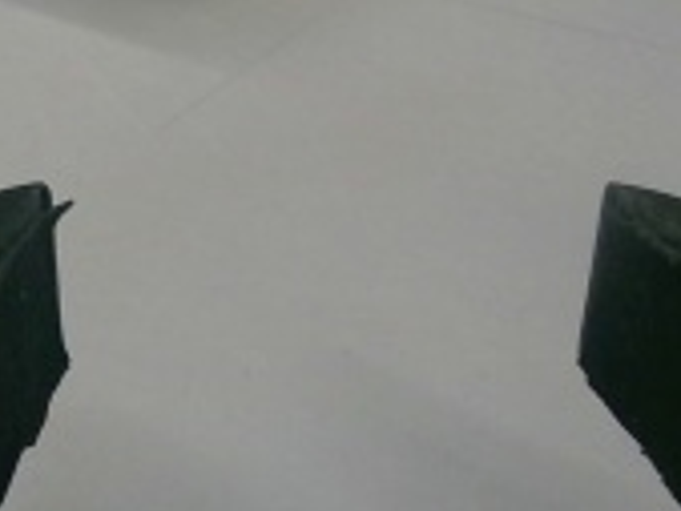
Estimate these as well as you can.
Estimate the distance between the camera and the surface at (x=251, y=424).
1: 0.089 m
2: 0.170 m
Answer: 2
i need the depth for the surface at (x=280, y=372)
1: 0.181 m
2: 0.712 m
3: 0.359 m
Answer: 1
Please tell me the depth of the surface at (x=465, y=171) as seen from the camera.
1: 0.130 m
2: 0.450 m
3: 0.242 m
Answer: 3
Tell me how far into the scene the surface at (x=340, y=432) sits, measured from the camera.
1: 0.298 m
2: 0.171 m
Answer: 2
Determine the distance from the surface at (x=280, y=372) to the surface at (x=195, y=444).
1: 0.025 m
2: 0.012 m
Answer: 1
Tell me if the surface at (x=195, y=444) is beyond 0.4 m from the camera.
1: Yes
2: No
Answer: 2
Which lies at the greater depth: the surface at (x=404, y=38) or the surface at (x=2, y=335)?
1: the surface at (x=2, y=335)
2: the surface at (x=404, y=38)
Answer: 2
Length of the straight line joining the surface at (x=2, y=335) and the surface at (x=340, y=432)?
1: 0.054 m
2: 0.101 m
3: 0.187 m
Answer: 2
